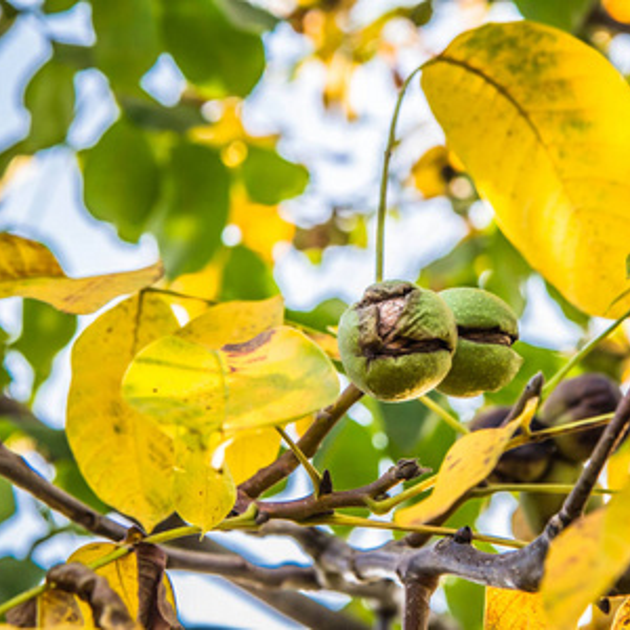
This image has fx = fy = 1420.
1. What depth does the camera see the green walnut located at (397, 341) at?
22.7 in
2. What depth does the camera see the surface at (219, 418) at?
19.1 in
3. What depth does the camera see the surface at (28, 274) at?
24.0 in
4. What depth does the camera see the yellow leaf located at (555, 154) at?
23.2 in
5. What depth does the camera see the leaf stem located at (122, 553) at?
22.5 in
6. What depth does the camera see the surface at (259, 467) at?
24.7 in
